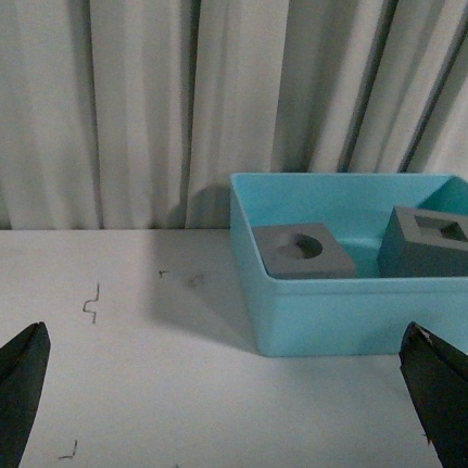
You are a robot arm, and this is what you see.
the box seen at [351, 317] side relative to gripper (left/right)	right
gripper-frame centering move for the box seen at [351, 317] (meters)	right by 0.154 and down by 0.198
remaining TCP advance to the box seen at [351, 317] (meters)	0.234
